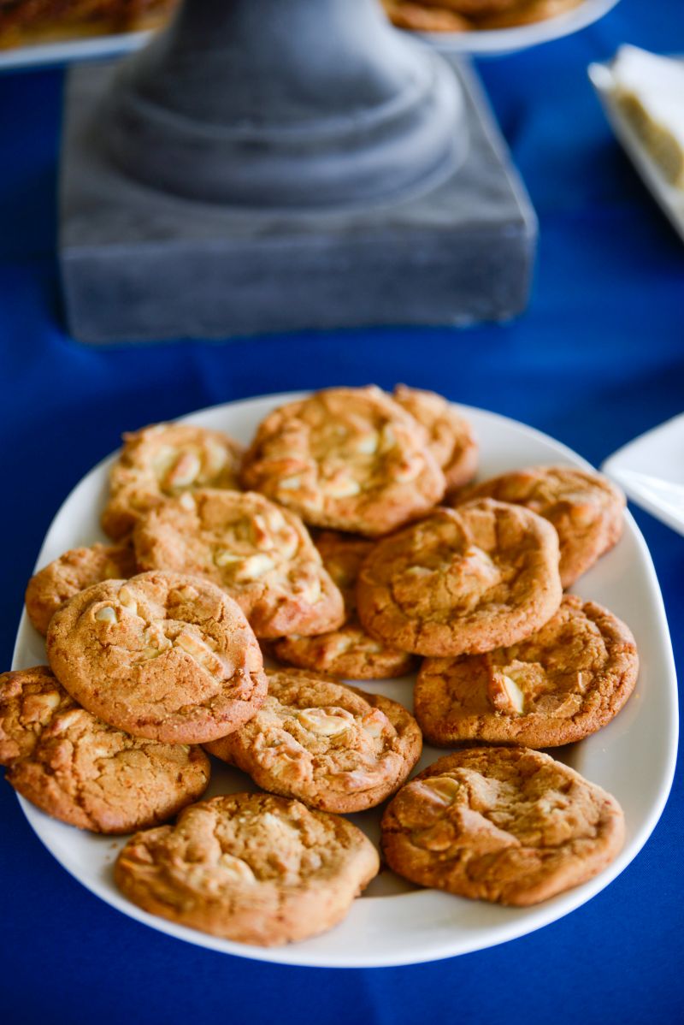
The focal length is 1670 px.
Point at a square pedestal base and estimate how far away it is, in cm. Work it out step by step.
Position in the image: (285, 254)
Endpoints: (60, 250), (534, 246)
Size in pixels = sqrt((534 - 60)^2 + (250 - 246)^2) = 474 px
Actual size: about 19.7 cm
Distance from the camera = focal length * actual size / size in pixels = 1670 * 19.7 / 474 = 69.4 cm
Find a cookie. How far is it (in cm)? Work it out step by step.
Position in the image: (249, 869)
Endpoints: (114, 871), (378, 867)
Size in pixels = sqrt((378 - 114)^2 + (871 - 867)^2) = 264 px
Actual size: about 7.3 cm
Distance from the camera = focal length * actual size / size in pixels = 1670 * 7.3 / 264 = 46.2 cm
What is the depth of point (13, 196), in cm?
78.5
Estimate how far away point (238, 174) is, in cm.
68.5
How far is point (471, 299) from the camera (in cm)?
71.3
